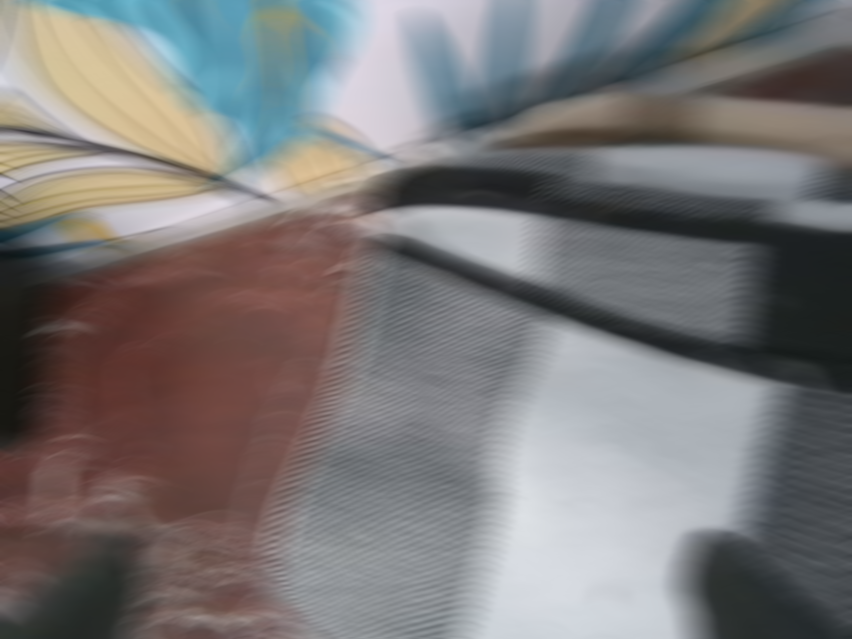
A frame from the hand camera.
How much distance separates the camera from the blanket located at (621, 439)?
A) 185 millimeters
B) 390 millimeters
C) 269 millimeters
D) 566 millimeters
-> A)
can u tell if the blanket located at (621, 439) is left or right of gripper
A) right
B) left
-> A)
